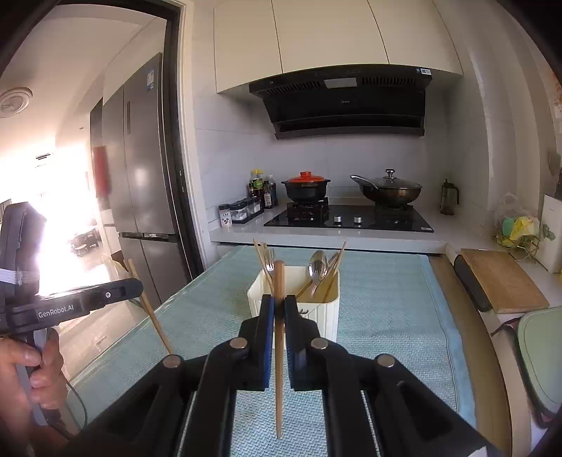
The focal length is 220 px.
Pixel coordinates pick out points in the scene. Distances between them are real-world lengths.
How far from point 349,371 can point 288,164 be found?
1353 mm

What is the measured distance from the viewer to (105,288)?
139 mm

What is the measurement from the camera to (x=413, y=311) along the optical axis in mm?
416

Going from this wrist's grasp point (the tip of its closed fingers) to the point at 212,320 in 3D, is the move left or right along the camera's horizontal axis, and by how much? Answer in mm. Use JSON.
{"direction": "left", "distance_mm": 160}

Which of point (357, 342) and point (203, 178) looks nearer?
point (357, 342)

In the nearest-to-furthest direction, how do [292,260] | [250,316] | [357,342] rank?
1. [357,342]
2. [250,316]
3. [292,260]

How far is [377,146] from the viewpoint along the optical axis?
3.473 ft

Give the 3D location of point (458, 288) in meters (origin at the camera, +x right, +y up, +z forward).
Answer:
(0.518, -0.129, 0.447)

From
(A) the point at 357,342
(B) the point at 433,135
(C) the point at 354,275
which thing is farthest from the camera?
(B) the point at 433,135

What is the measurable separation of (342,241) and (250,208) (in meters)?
0.563

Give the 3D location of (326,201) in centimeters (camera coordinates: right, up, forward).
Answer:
(26.2, 22.2, 111.7)

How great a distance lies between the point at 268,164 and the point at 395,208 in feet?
2.769

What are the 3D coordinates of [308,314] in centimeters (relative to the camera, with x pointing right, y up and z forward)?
(5.0, -11.6, 33.4)

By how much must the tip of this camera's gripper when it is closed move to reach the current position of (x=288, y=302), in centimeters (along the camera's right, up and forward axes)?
(0.5, 0.4, -1.3)

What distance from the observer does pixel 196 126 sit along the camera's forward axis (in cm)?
82.7

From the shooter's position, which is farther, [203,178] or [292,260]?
[203,178]

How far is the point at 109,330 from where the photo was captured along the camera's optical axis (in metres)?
1.566

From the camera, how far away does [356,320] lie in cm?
43.7

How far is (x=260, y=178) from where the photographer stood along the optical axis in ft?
4.200

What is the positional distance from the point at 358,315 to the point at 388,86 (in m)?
1.029

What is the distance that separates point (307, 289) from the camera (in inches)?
17.01

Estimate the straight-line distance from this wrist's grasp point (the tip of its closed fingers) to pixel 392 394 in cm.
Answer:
8.8

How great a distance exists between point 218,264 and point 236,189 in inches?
21.78

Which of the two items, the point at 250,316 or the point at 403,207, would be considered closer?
the point at 250,316

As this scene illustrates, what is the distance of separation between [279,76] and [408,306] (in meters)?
1.037

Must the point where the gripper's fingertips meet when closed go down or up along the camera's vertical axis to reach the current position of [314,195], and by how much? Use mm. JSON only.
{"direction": "up", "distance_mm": 266}

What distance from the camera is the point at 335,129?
3.406 ft
